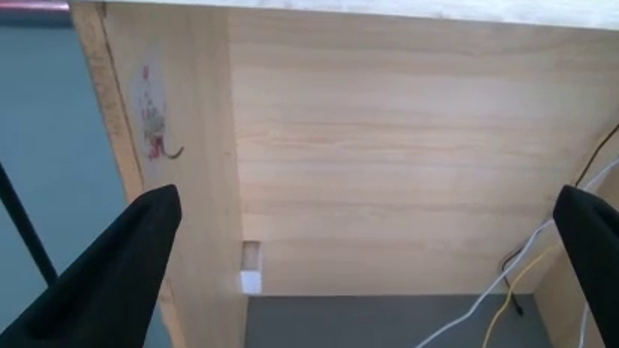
**Estimate how far from the lens the spot at (x=316, y=236) is.**
~104.6 centimetres

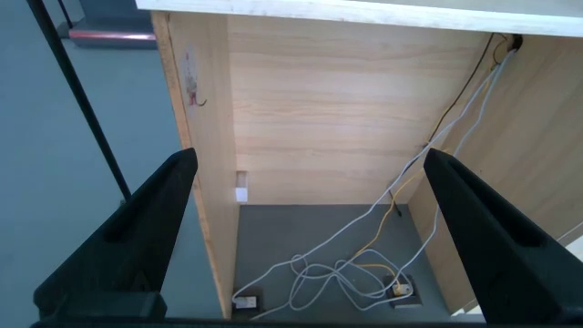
**Estimate how far from the lens the spot at (x=75, y=90) is.**
~69.9 centimetres

